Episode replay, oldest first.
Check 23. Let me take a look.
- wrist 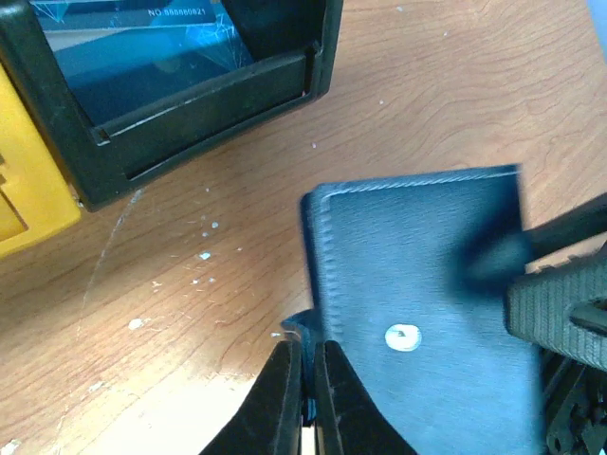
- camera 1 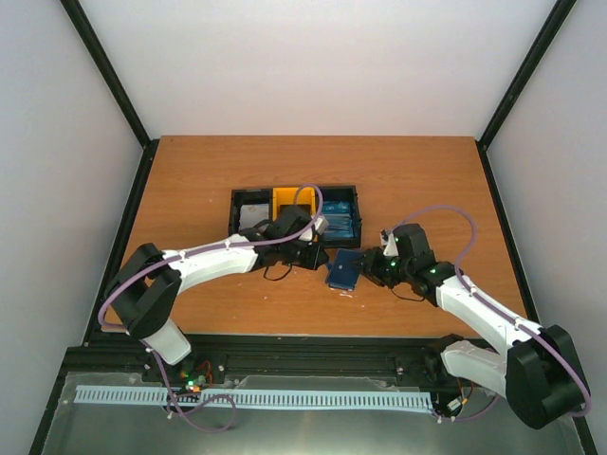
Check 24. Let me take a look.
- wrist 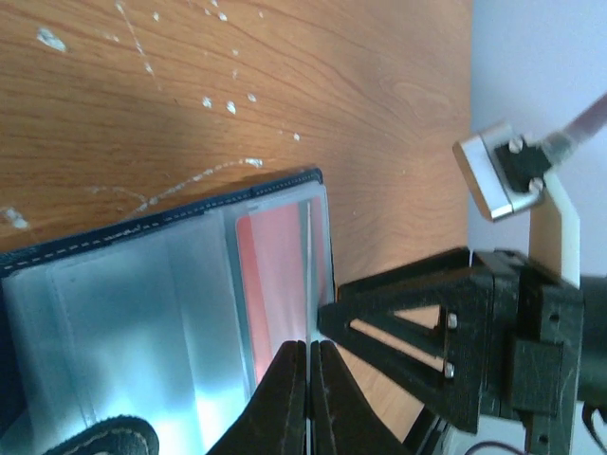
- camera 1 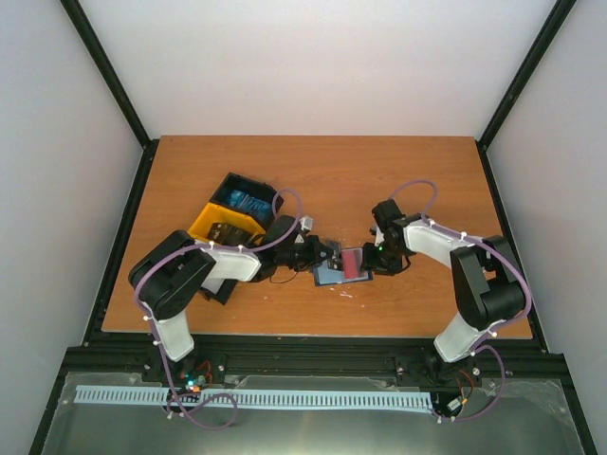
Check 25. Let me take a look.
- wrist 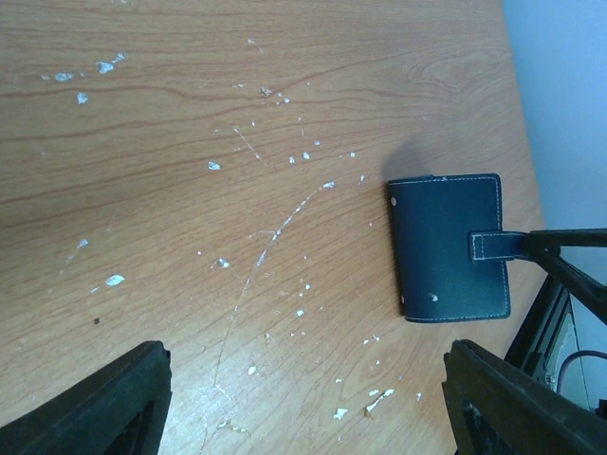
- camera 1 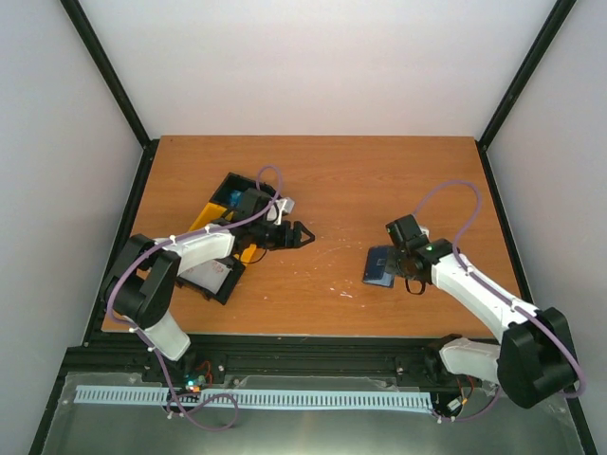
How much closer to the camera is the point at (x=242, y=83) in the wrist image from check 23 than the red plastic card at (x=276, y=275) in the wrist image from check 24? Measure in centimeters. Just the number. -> 2.2
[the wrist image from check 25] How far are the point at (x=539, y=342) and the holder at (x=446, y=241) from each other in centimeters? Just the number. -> 35.0
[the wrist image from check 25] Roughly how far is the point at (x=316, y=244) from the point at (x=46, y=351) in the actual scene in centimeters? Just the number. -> 14.0
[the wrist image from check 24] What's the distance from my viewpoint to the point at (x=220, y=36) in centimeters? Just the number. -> 14.1
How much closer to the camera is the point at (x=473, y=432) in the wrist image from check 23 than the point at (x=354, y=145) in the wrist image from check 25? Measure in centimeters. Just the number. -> 13.8
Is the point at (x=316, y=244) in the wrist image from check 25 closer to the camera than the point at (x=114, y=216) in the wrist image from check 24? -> no
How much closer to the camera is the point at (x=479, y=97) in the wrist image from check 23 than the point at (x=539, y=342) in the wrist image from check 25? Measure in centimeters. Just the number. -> 20.5
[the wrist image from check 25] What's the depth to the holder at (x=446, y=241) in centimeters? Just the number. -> 26.9
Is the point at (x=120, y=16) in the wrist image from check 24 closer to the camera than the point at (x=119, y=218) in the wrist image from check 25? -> yes
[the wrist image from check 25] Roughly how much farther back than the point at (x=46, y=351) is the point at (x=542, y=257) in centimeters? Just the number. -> 14.4
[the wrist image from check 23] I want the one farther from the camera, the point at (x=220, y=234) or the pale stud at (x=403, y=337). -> point at (x=220, y=234)
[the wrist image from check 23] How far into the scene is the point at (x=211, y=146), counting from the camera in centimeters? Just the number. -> 14.7
